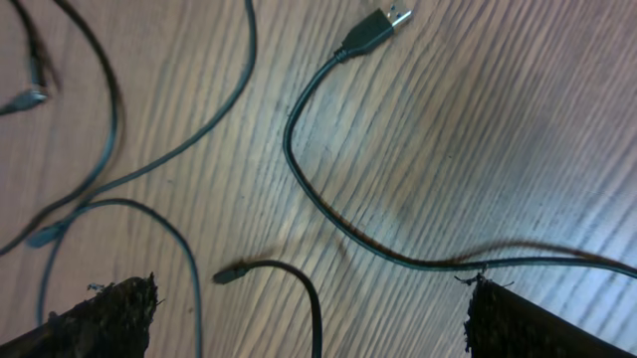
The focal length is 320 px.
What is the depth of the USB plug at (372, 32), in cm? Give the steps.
Physical span ≈ 1.8 cm
Edge pixels: (363, 19), (381, 43)
Span in the image = √((381 − 363)² + (43 − 19)²) = 30 px
Distance from the camera = focal length × physical span / span in the image = 320 × 1.8 / 30 = 19.2 cm
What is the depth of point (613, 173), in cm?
17.6
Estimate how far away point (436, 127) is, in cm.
19.3
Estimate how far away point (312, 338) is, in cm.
23.3
